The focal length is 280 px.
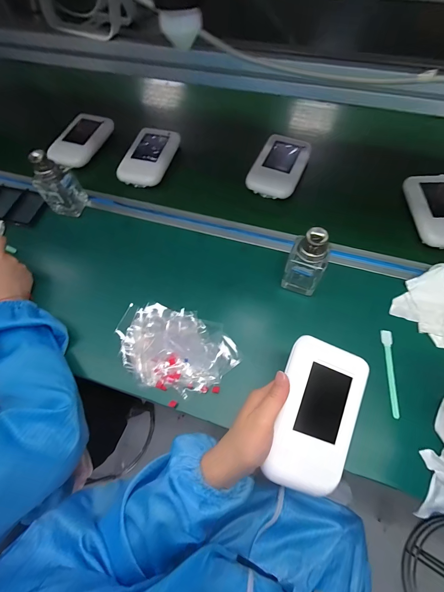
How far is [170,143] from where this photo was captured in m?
0.608

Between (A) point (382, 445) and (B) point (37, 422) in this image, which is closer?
(B) point (37, 422)

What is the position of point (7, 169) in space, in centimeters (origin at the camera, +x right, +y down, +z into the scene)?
(-66.8, -39.5, 86.6)

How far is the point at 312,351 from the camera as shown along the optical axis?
0.315 metres

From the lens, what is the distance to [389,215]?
772 mm

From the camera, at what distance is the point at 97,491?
38.0cm

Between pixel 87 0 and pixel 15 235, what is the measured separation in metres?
0.412

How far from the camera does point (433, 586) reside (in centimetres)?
80.5

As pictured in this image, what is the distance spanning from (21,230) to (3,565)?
538 mm

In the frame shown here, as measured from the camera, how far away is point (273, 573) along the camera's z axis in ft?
1.209

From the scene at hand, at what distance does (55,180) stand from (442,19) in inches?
36.35

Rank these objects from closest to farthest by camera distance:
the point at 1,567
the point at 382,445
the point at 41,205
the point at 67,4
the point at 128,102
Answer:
the point at 1,567 < the point at 382,445 < the point at 67,4 < the point at 41,205 < the point at 128,102

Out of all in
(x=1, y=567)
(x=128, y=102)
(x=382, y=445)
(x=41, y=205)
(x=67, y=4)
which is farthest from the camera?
(x=128, y=102)

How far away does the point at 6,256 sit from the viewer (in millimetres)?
445

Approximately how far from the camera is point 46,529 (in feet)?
0.987

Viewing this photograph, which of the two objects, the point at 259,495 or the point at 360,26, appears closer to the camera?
the point at 259,495

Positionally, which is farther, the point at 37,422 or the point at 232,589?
the point at 37,422

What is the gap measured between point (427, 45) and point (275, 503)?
1.029m

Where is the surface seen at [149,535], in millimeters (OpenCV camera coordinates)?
(-74, 245, 284)

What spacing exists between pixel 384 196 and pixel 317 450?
0.730 metres

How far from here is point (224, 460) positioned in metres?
0.275

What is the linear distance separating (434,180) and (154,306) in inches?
22.13

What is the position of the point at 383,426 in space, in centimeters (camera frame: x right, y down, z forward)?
(22.8, 18.4, 39.3)
